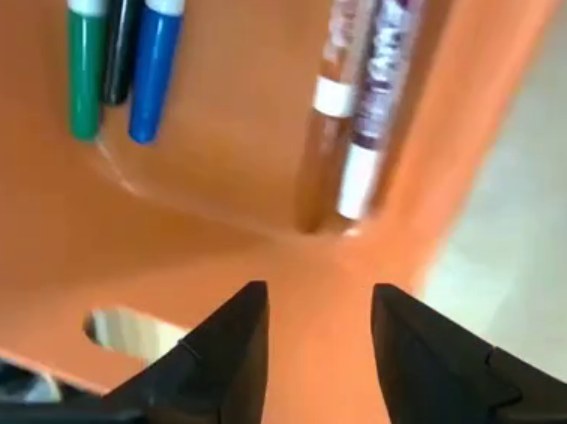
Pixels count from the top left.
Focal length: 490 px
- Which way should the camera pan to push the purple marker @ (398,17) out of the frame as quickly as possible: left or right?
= left
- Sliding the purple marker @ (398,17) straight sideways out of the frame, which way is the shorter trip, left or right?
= right
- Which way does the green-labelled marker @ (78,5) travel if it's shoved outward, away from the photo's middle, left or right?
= left
